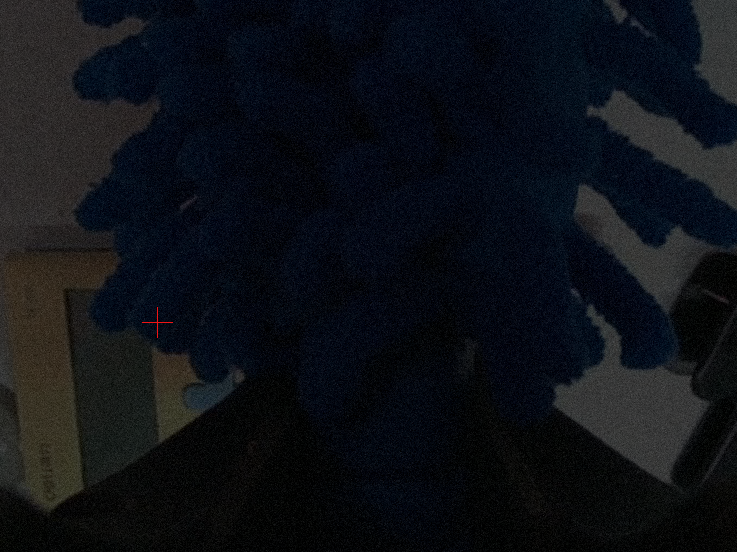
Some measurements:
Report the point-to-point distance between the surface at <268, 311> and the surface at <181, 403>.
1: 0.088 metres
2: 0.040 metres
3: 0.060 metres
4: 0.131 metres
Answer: 4
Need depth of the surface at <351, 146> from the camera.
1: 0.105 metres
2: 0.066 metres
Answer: 1
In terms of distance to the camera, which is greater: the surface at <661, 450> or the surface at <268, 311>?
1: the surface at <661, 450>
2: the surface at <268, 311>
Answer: 1
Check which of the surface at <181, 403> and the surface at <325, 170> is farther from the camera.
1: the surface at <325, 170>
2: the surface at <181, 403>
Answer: 2
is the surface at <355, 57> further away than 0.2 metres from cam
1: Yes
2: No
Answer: 2
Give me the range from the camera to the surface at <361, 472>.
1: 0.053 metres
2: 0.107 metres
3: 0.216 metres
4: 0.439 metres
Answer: 2
